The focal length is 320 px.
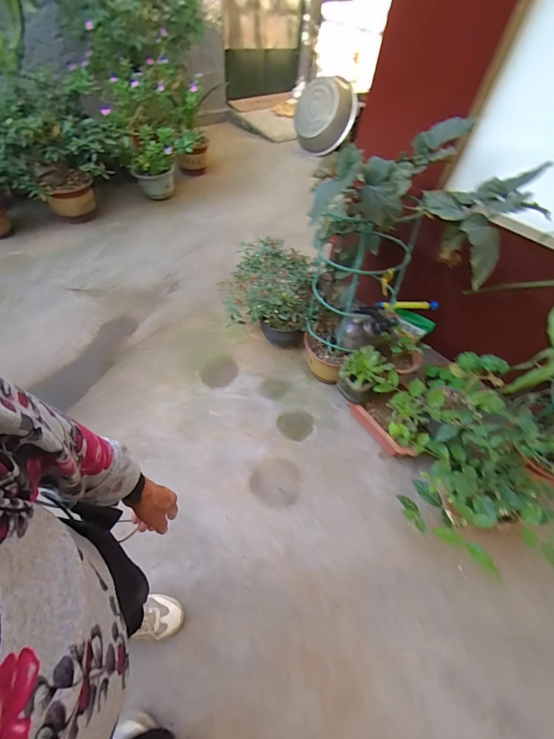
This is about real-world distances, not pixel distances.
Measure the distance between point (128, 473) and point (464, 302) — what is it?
138.5cm

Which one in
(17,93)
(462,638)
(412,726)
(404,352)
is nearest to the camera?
(412,726)

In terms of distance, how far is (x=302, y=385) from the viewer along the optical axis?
1.487 meters

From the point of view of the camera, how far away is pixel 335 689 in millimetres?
823

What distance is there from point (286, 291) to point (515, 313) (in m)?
0.926

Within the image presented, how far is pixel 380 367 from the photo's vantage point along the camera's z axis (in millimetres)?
1151

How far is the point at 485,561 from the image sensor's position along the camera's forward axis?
767 mm

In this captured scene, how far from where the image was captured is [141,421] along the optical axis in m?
1.278

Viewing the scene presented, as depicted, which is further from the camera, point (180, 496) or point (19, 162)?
point (19, 162)

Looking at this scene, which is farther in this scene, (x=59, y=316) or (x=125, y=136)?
(x=125, y=136)

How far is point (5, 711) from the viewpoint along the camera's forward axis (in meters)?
0.160

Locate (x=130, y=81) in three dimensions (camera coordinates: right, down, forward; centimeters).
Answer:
(-80.8, -158.5, 177.9)

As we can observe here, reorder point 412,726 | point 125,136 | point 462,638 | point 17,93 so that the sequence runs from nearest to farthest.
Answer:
point 412,726 < point 462,638 < point 17,93 < point 125,136

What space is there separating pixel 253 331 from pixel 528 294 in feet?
3.775

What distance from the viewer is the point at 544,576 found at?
0.967 metres

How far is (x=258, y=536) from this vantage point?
106.1cm

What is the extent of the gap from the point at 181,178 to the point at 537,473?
8.822 ft

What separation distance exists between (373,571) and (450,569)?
9.84 inches

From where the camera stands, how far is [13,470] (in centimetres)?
19.5

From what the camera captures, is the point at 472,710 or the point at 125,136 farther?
the point at 125,136

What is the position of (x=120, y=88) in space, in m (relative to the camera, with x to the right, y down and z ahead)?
(-0.890, -1.592, 1.833)

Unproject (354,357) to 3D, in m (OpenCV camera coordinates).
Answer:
(0.281, -0.045, 1.178)

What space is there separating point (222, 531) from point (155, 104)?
234.5 centimetres
